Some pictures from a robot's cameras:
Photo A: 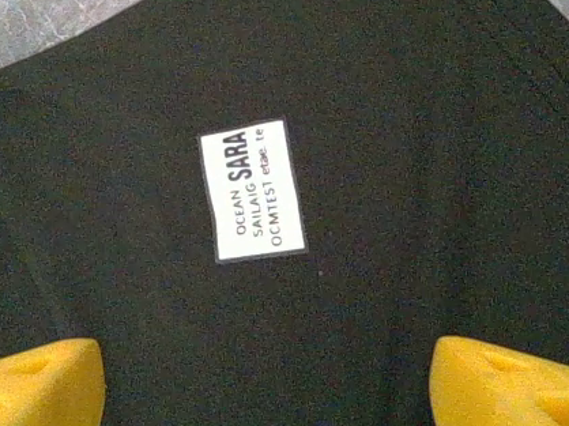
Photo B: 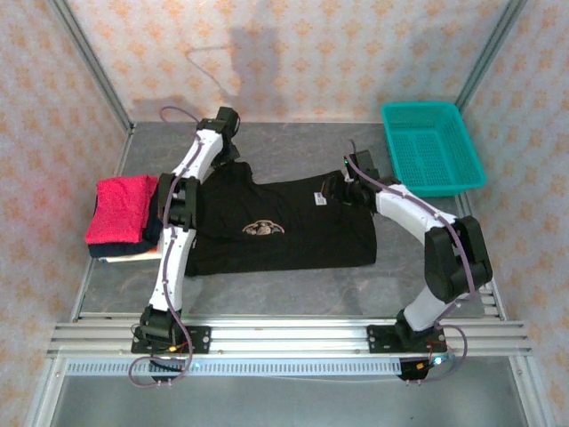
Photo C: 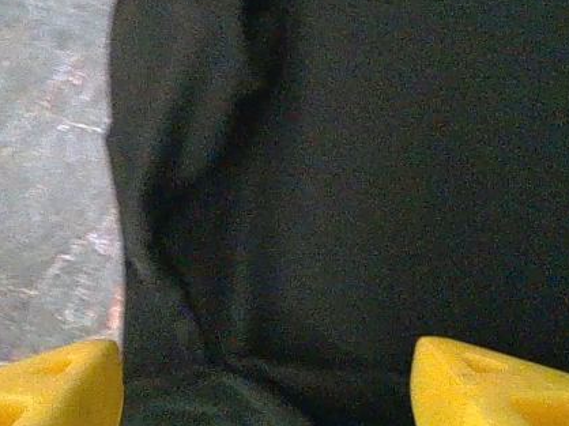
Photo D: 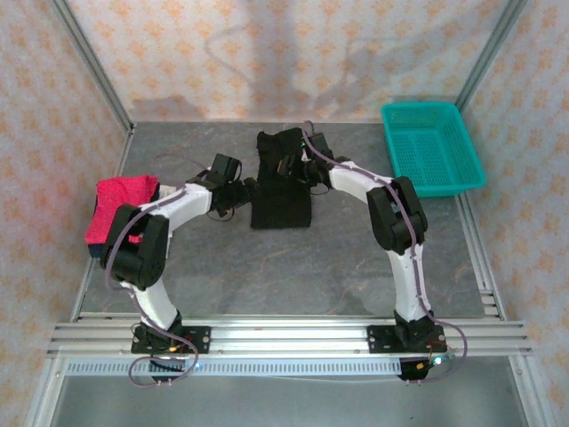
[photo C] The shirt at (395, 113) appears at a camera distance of 5.3 inches.
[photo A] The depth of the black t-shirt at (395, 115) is 6.9 inches.
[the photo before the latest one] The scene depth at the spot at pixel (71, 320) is 8.6 inches.
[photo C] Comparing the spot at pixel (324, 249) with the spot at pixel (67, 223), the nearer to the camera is the spot at pixel (324, 249).
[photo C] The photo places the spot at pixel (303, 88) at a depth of 5.9 inches.
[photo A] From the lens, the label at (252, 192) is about 7.6 inches away.
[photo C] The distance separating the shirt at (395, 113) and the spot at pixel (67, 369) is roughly 3.7 inches.
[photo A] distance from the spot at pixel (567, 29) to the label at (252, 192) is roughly 4.5 inches
